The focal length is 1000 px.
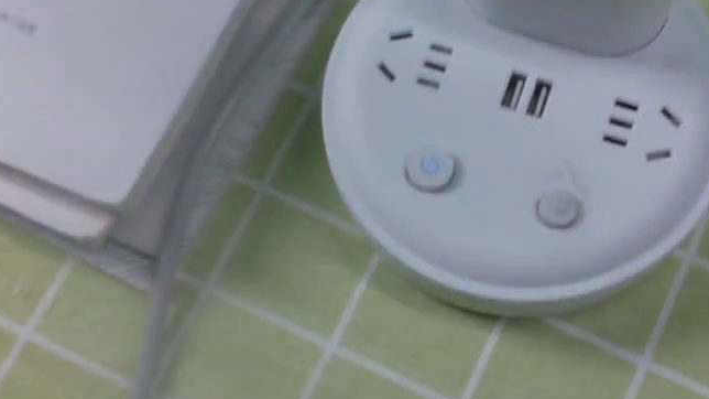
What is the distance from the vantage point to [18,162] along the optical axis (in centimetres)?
32.3

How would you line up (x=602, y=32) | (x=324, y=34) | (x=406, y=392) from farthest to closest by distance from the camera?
(x=324, y=34) > (x=406, y=392) > (x=602, y=32)

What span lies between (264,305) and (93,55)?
9.9 cm

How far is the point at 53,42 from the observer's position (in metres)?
0.337

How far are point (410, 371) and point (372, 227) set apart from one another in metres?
0.051

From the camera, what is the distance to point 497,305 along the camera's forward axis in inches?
12.42

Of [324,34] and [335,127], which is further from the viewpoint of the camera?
[324,34]

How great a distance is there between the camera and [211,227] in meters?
0.352

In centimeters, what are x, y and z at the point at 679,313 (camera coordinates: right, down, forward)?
(10.8, 3.8, 32.6)

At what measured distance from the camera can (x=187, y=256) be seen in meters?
0.350

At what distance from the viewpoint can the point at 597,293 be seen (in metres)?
0.307

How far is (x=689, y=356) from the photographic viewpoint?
32.1 centimetres

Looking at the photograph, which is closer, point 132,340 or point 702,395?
point 702,395

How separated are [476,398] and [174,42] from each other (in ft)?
0.501

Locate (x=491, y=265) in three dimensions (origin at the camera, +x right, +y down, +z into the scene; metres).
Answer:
(0.042, 0.020, 0.307)

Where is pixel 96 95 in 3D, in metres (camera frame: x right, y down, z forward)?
(-0.082, -0.033, 0.328)

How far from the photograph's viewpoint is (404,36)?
0.331 metres

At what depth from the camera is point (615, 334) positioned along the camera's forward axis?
0.326 meters

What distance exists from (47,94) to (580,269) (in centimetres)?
17.9

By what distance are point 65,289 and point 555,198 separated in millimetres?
170

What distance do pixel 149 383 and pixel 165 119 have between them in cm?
8.7

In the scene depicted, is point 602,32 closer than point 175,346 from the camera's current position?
Yes

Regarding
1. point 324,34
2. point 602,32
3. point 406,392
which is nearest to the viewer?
point 602,32
